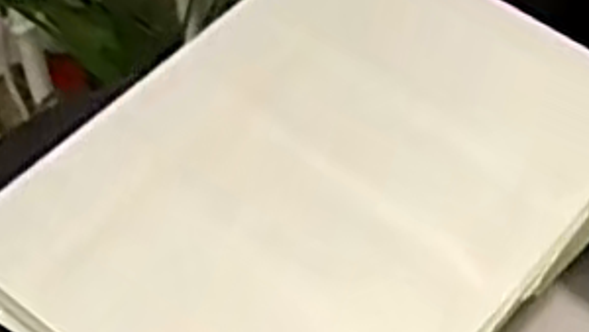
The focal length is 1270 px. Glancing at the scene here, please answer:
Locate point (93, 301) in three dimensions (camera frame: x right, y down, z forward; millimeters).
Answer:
(-89, 60, 565)

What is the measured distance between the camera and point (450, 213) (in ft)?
1.961

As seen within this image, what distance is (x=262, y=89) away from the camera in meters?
0.621

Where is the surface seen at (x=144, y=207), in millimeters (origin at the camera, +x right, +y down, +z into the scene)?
(-69, 19, 592)

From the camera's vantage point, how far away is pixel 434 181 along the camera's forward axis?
60.5 centimetres

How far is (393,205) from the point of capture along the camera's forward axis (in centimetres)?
59.9

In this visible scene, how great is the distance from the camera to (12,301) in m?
0.562

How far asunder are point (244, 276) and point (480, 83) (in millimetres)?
156

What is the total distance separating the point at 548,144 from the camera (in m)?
0.619

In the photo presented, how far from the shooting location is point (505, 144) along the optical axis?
0.617 metres

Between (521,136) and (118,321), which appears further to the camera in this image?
(521,136)

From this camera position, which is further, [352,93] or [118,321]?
[352,93]

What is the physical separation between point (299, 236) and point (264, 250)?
0.059 feet

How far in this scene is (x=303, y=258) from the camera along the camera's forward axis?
585mm

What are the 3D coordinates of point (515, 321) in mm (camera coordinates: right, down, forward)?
(104, 73, 593)

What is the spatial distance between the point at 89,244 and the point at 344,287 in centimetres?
11.7

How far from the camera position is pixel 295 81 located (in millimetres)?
625

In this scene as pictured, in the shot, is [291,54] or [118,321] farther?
[291,54]

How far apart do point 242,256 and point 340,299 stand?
4.9cm

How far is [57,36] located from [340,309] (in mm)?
884

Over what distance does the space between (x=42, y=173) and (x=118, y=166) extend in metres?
0.037
